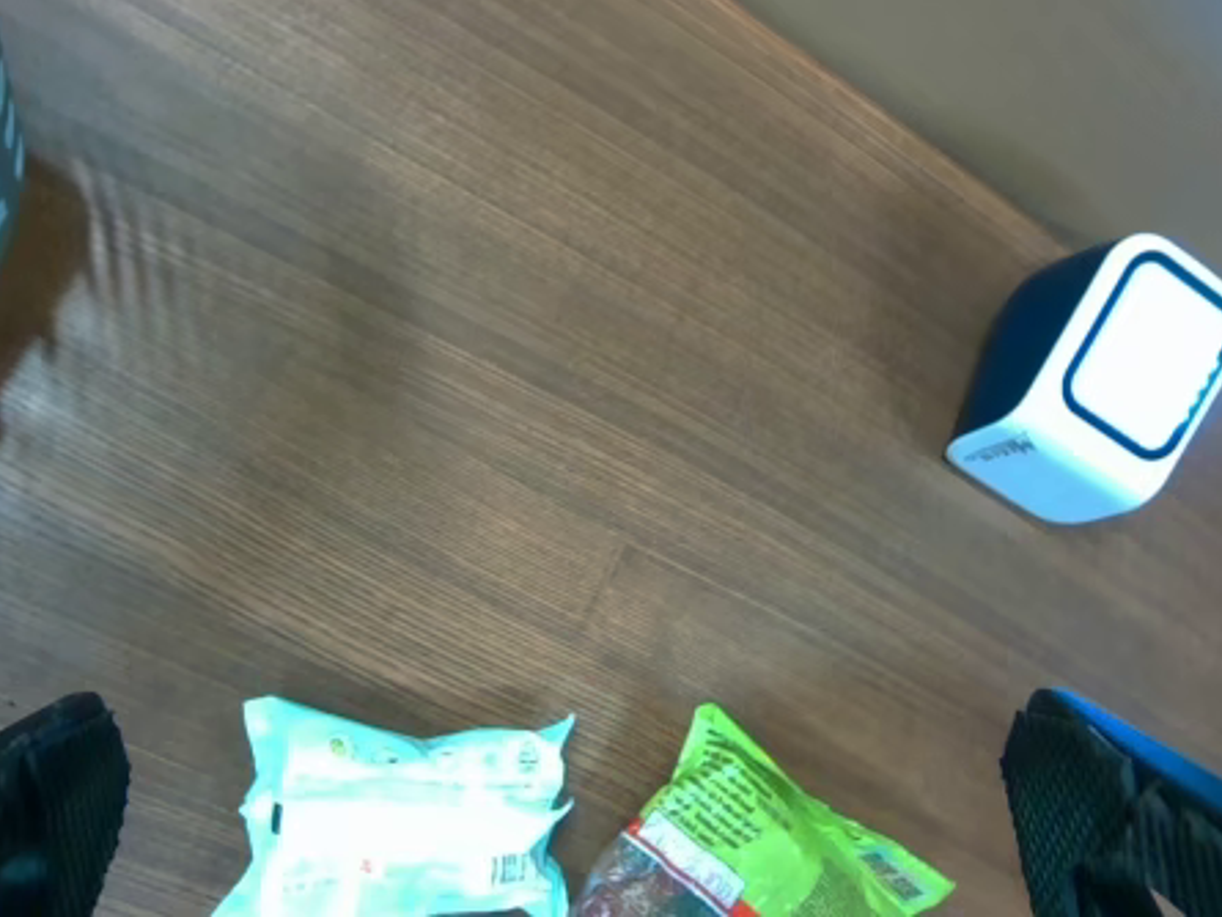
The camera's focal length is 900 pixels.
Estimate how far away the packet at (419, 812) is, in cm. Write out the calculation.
True size ≈ 11.4 cm
Endpoints: (243, 807), (561, 816)
Apparent size = √((561 - 243)² + (816 - 807)²) = 318 px
Depth = focal length × true size / apparent size = 900 × 11.4 / 318 = 32.3 cm
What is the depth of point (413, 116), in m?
0.396
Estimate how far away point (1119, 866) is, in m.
0.079
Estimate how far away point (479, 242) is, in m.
0.395
